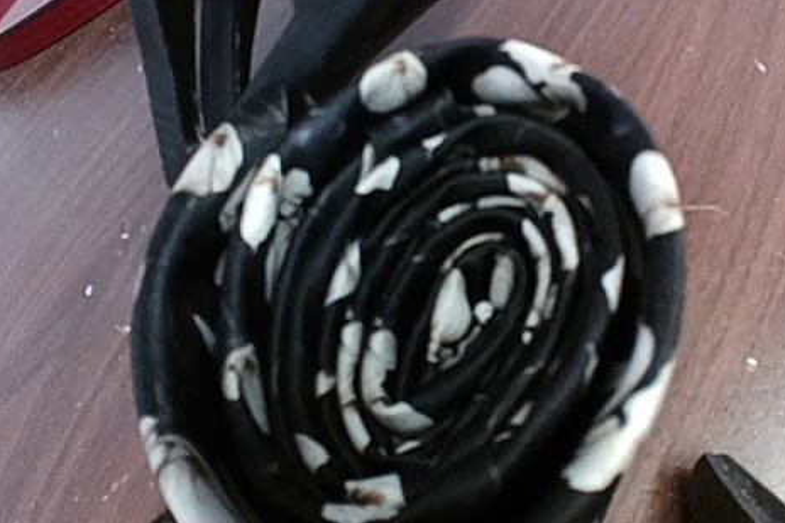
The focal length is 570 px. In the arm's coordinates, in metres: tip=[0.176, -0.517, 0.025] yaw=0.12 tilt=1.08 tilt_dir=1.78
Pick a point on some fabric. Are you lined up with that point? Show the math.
Fabric: at (410, 310)
Spot straight below the gripper: (478, 491)
Gap right in the image ≈ -0.006 m
Gap up in the image ≈ 0.025 m
Image right, in the arm's axes = (cos(yaw), sin(yaw)) = (cos(0.12), sin(0.12)) = (0.993, 0.120)
Image up, in the arm's axes = (-sin(yaw), cos(yaw)) = (-0.120, 0.993)
Move = gap right · image right + gap up · image up = -0.006 · (0.993, 0.120) + 0.025 · (-0.120, 0.993) = (-0.009, 0.024) m
New position = tip + move = (0.176, -0.517) + (-0.009, 0.024) = (0.167, -0.493) m
Distance to move = √((-0.009)² + 0.024²) = 0.026 m
Lined up (within 0.02 m)? 0.026 ≥ 0.02, so no
